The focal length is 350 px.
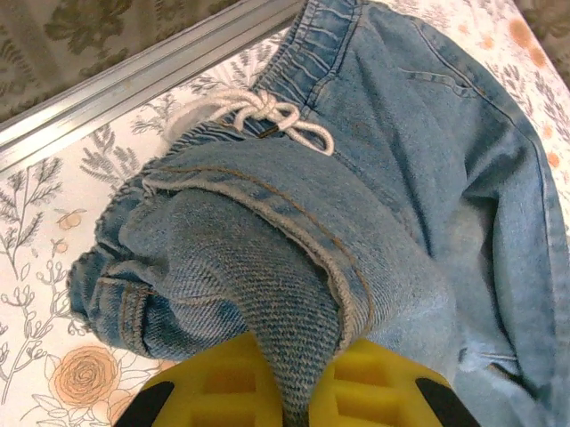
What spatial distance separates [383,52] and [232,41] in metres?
0.137

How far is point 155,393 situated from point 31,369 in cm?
22.9

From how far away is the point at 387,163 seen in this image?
29.6 centimetres

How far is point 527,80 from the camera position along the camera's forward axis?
0.447 metres

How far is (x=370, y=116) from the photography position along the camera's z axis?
0.296 metres

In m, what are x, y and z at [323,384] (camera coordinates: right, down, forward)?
(0.006, 0.031, 0.062)

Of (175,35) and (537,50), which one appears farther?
(537,50)

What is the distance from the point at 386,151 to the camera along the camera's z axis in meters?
0.296

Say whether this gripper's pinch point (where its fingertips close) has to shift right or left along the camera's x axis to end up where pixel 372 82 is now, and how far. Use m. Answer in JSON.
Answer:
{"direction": "right", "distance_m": 0.071}

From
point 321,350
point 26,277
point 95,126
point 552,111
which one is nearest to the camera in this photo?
point 321,350

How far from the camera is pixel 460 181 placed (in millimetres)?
341

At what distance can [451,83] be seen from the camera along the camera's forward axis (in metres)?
0.345

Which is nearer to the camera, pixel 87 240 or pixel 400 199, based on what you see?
pixel 87 240

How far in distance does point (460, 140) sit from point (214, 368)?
0.349m

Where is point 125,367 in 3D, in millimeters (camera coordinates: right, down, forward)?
(-115, 108, 242)

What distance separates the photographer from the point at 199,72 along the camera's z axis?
29.6 cm

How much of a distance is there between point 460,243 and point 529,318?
0.108 meters

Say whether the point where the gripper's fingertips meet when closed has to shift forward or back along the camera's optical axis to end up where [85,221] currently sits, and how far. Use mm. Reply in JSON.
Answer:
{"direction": "forward", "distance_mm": 154}

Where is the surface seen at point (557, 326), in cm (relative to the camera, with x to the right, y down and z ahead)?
(28.2, 11.8, 36.0)

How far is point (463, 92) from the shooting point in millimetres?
346

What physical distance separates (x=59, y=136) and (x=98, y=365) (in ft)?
0.557

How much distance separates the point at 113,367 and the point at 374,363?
23.2 centimetres

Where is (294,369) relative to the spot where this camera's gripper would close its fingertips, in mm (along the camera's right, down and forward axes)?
(-1, -5, -29)

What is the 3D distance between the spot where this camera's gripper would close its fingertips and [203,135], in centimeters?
20.6

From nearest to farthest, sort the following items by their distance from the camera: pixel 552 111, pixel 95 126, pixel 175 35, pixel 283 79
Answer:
pixel 95 126, pixel 283 79, pixel 175 35, pixel 552 111

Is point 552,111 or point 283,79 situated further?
point 552,111

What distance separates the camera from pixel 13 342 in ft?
0.731
